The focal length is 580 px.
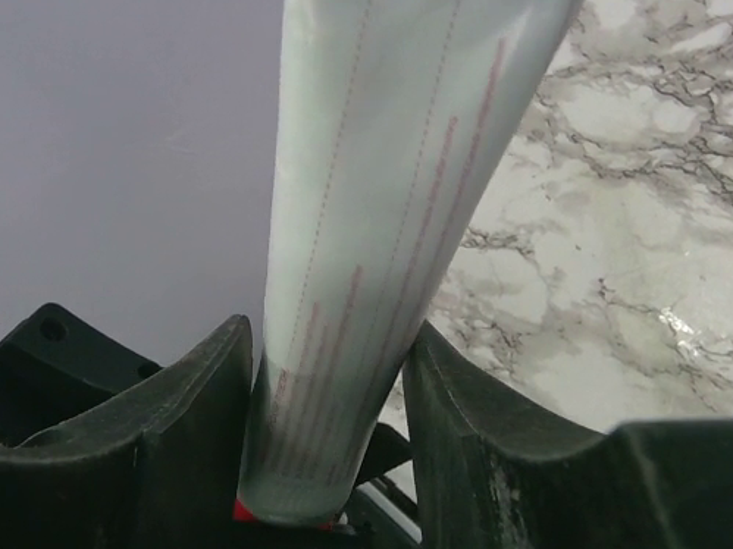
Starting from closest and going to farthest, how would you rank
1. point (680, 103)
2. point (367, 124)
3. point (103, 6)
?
point (367, 124) < point (680, 103) < point (103, 6)

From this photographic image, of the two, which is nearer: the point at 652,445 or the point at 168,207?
the point at 652,445

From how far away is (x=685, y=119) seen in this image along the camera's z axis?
0.415 meters

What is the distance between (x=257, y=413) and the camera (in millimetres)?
125

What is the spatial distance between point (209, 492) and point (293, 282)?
0.129ft

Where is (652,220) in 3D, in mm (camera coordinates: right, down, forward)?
(203, -38, 410)

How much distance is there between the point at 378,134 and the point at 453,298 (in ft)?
1.411

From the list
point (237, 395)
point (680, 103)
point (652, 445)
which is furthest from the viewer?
point (680, 103)

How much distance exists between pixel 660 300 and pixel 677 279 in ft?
0.058

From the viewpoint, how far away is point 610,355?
0.403 metres

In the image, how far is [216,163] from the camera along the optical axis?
21.57 inches

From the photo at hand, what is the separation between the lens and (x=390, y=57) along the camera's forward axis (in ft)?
0.274

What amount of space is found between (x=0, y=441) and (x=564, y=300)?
37.8 centimetres

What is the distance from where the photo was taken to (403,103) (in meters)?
0.087

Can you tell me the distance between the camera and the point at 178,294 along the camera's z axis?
22.24 inches

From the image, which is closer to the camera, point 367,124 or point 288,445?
point 367,124

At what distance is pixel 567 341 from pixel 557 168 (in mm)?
146

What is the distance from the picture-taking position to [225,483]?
11.3 centimetres

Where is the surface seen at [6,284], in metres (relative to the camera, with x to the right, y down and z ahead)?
(-0.299, 0.008, 0.467)

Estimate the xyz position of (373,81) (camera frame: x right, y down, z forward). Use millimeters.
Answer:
(1, -29, 86)

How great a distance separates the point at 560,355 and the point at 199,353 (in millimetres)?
360

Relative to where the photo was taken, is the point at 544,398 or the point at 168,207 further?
the point at 168,207

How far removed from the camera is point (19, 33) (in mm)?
420
